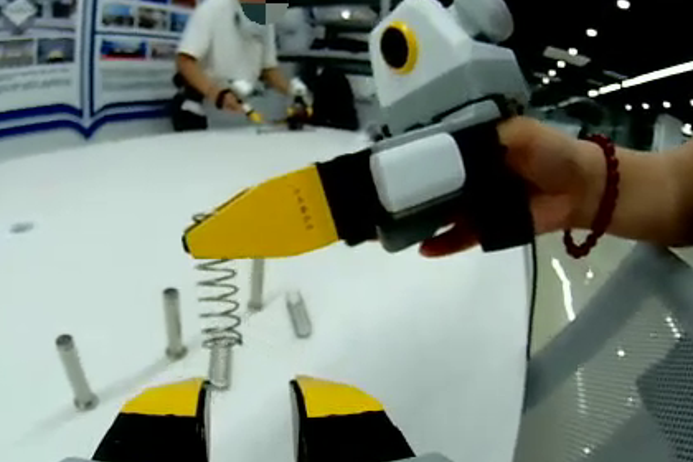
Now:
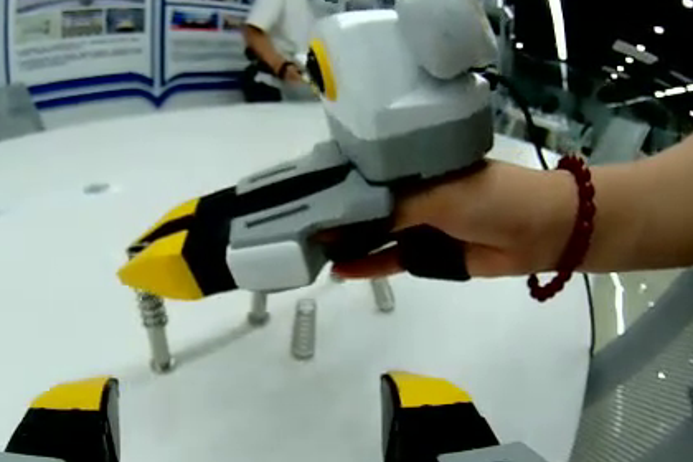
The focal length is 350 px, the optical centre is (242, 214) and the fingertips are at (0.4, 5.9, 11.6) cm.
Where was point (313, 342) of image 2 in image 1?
[230, 372]
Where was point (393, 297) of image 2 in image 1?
[311, 322]
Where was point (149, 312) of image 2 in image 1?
[66, 353]
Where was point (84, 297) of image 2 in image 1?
[14, 341]
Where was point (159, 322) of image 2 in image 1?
[76, 362]
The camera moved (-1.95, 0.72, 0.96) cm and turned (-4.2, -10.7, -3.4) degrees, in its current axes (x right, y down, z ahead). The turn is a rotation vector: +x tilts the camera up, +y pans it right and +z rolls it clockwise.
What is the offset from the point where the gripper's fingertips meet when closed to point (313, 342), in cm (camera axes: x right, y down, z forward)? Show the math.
Match in image 1: (230, 372)
Lens distortion: too large to triangulate
Depth by eye ~ 23.0 cm
Right of the camera ~ 5.0 cm
Down from the camera ~ 8.9 cm
Offset = (right, down, depth) - fingertips = (5.0, 8.9, 23.0) - (0.4, 5.9, 11.6) = (4.6, 3.0, 11.4) cm
Would closing now pinch that exact spot? no
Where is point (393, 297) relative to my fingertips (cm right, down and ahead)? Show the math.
Match in image 1: (311, 322)
Lens distortion: too large to triangulate
Depth by eye ~ 26.7 cm
Right of the camera ~ 12.6 cm
Down from the camera ~ 6.9 cm
Offset = (right, down, depth) - fingertips = (12.6, 6.9, 26.7) - (0.4, 5.9, 11.6) = (12.2, 1.0, 15.1) cm
Would closing now pinch that exact spot? no
